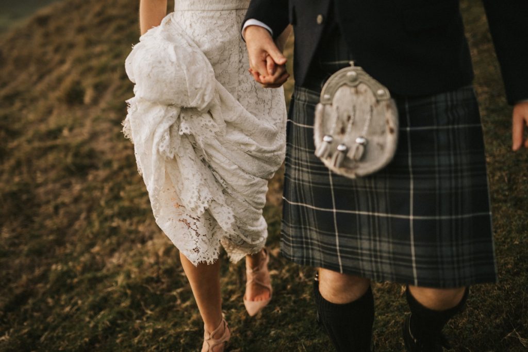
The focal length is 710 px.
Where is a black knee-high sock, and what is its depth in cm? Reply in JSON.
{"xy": [431, 317], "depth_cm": 133.4}
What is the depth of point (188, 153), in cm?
160.7
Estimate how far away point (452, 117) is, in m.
1.237
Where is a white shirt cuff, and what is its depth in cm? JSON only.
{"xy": [256, 23], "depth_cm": 137.7}
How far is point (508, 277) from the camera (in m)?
1.798
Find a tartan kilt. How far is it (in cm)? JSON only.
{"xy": [395, 198], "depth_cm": 127.6}
